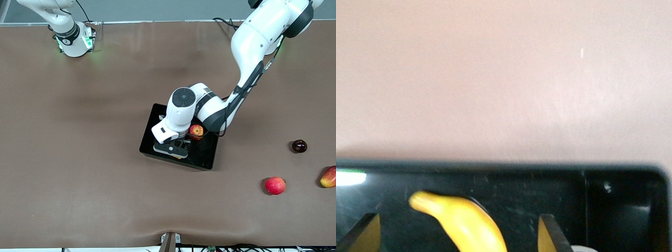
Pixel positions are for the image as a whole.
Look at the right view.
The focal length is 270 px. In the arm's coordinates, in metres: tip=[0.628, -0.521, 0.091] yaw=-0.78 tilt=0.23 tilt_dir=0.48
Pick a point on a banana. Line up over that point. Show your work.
Banana: at (477, 237)
Where the gripper would land: (459, 210)
Gap right in the image ≈ 0.015 m
Gap up in the image ≈ -0.021 m
Image right, in the arm's axes = (cos(yaw), sin(yaw)) = (cos(-0.78), sin(-0.78)) = (0.711, -0.703)
Image up, in the arm's axes = (-sin(yaw), cos(yaw)) = (0.703, 0.711)
Move = gap right * image right + gap up * image up = 0.015 * (0.711, -0.703) + (-0.021) * (0.703, 0.711) = (-0.004, -0.025) m
Target = tip + move = (0.628, -0.521) + (-0.004, -0.025) = (0.624, -0.546) m
Length of the move = sqrt((-0.004)^2 + (-0.025)^2) = 0.025 m
Lined up to begin with (within 0.02 m)? 0.025 >= 0.02, so no
